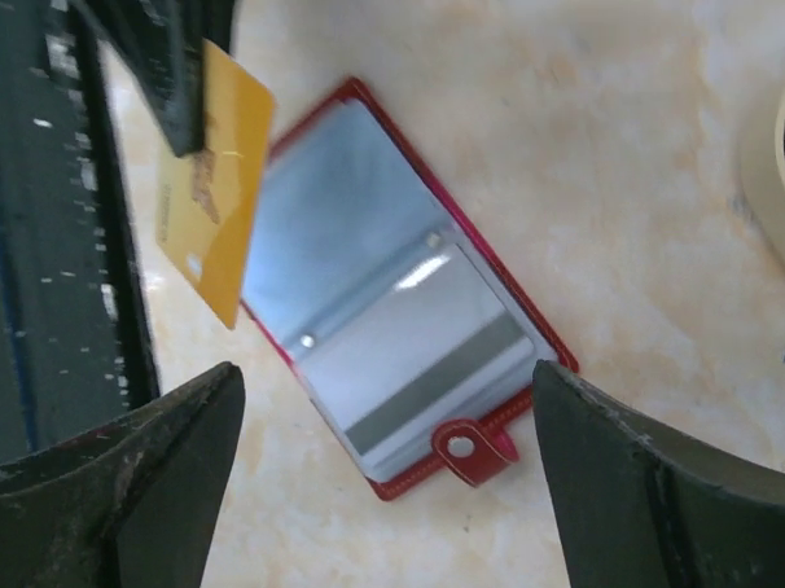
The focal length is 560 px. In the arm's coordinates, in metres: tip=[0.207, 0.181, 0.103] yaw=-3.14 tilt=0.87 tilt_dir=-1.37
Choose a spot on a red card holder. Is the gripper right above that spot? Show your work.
Red card holder: pixel (476, 453)
Going straight down, the gripper lands at: (433, 346)
Offset right in the image ≈ 0.019 m
Offset up in the image ≈ -0.038 m
Image right, in the arm's axes = (cos(yaw), sin(yaw)) = (cos(-3.14), sin(-3.14)) = (-1.000, -0.002)
Image up, in the arm's axes = (-sin(yaw), cos(yaw)) = (0.002, -1.000)
Move = offset right · image right + offset up · image up = 0.019 · (-1.000, -0.002) + (-0.038) · (0.002, -1.000) = (-0.019, 0.038) m
Target = tip + move = (0.207, 0.181) + (-0.019, 0.038) = (0.188, 0.219) m
Length of the move = √((-0.019)² + 0.038²) = 0.042 m
Lined up (within 0.02 m)? 0.042 ≥ 0.02, so no
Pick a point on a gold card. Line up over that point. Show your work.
Gold card: pixel (209, 179)
Going straight down, the gripper lands at: (433, 346)
Offset right in the image ≈ -0.059 m
Offset up in the image ≈ 0.056 m
Image right, in the arm's axes = (cos(yaw), sin(yaw)) = (cos(-3.14), sin(-3.14)) = (-1.000, -0.002)
Image up, in the arm's axes = (-sin(yaw), cos(yaw)) = (0.002, -1.000)
Move = offset right · image right + offset up · image up = -0.059 · (-1.000, -0.002) + 0.056 · (0.002, -1.000) = (0.059, -0.056) m
Target = tip + move = (0.207, 0.181) + (0.059, -0.056) = (0.266, 0.125) m
Length of the move = √(0.059² + (-0.056)²) = 0.081 m
Lined up before the move (within 0.02 m)? 0.081 ≥ 0.02, so no
